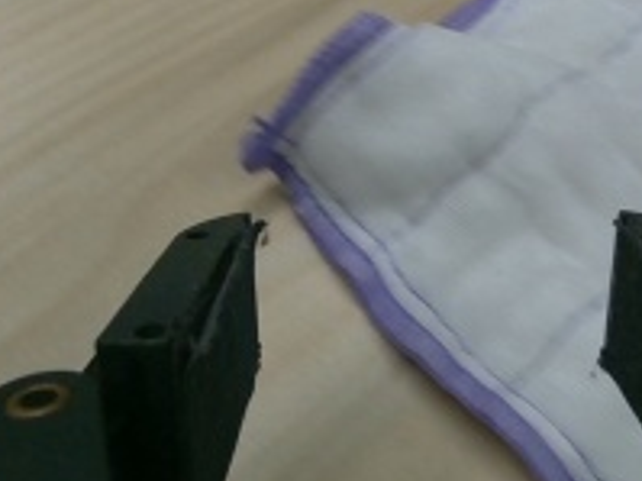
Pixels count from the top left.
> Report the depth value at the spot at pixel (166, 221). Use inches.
That's 6.6 inches.
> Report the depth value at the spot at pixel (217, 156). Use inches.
That's 6.9 inches.
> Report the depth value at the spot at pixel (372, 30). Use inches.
That's 7.3 inches.
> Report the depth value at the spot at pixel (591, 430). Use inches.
That's 5.7 inches.
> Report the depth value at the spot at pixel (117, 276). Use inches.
That's 6.3 inches.
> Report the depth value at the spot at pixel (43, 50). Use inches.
That's 7.6 inches.
